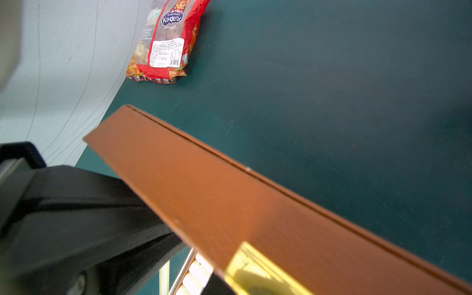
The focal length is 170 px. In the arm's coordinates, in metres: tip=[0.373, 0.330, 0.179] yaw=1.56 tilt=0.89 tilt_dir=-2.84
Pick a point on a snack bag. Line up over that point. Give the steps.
Snack bag: pixel (163, 50)
Where the gripper would land: (242, 237)
Error right in the picture ≈ -0.249 m
Error up in the picture ≈ 0.351 m
Picture right, in the arm's axes = (cos(yaw), sin(yaw)) = (cos(1.56), sin(1.56)) = (0.011, 1.000)
Picture up, in the arm's axes = (-sin(yaw), cos(yaw)) = (-1.000, 0.011)
Move = error right * picture right + error up * picture up = -0.249 * (0.011, 1.000) + 0.351 * (-1.000, 0.011) = (-0.354, -0.245) m
Goal = tip + move = (0.373, 0.330) + (-0.354, -0.245) = (0.019, 0.085) m
Distance to move = sqrt((-0.354)^2 + (-0.245)^2) = 0.431 m
Lined up before the move (within 0.02 m)? 0.431 >= 0.02, so no
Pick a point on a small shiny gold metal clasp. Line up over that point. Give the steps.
Small shiny gold metal clasp: pixel (254, 275)
Where the gripper would land: (242, 237)
Error right in the picture ≈ 0.019 m
Error up in the picture ≈ -0.004 m
Picture right, in the arm's axes = (cos(yaw), sin(yaw)) = (cos(1.56), sin(1.56)) = (0.011, 1.000)
Picture up, in the arm's axes = (-sin(yaw), cos(yaw)) = (-1.000, 0.011)
Move = error right * picture right + error up * picture up = 0.019 * (0.011, 1.000) + (-0.004) * (-1.000, 0.011) = (0.004, 0.019) m
Goal = tip + move = (0.373, 0.330) + (0.004, 0.019) = (0.377, 0.349) m
Distance to move = sqrt(0.004^2 + 0.019^2) = 0.019 m
Lined up before the move (within 0.02 m)? 0.019 < 0.02, so yes
